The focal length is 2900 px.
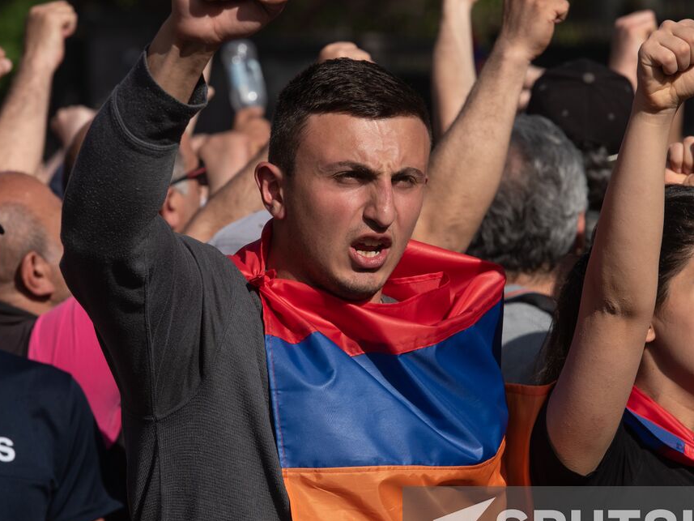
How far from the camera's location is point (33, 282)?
8880 mm

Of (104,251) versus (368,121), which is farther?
(368,121)

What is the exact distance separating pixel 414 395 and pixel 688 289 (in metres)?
0.94

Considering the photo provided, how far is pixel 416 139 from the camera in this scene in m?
5.86

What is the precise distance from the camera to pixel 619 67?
10.6m

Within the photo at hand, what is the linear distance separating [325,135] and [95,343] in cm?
231

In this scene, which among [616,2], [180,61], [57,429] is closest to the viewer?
[180,61]

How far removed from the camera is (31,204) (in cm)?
881

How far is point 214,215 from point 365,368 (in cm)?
256

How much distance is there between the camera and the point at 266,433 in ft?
17.6

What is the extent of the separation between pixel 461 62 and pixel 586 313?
4.05 metres

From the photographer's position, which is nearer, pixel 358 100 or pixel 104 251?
pixel 104 251

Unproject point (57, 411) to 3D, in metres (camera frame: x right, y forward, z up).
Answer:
(-0.72, 7.17, -0.37)

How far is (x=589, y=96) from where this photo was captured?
931 centimetres

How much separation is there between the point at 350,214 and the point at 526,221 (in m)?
2.35

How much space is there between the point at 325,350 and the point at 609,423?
602mm

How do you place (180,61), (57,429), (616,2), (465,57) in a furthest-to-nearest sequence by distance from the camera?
1. (616,2)
2. (465,57)
3. (57,429)
4. (180,61)

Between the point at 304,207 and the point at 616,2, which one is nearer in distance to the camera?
the point at 304,207

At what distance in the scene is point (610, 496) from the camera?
598 centimetres

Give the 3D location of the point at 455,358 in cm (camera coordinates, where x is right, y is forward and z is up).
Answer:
(22, 581, -20)

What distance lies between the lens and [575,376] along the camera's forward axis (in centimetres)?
571

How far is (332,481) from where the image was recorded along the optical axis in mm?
5377

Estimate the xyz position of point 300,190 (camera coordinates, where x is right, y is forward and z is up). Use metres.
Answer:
(-0.09, 5.73, 0.14)
